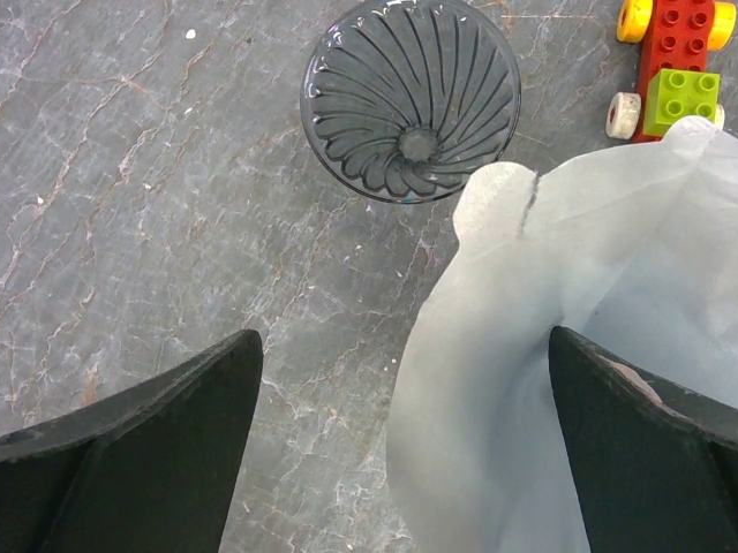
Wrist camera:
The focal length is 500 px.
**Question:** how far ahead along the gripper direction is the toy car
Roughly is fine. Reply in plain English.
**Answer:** Around 0.22 m to go.

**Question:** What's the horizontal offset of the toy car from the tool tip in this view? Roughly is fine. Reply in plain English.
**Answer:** 0.16 m right, roughly.

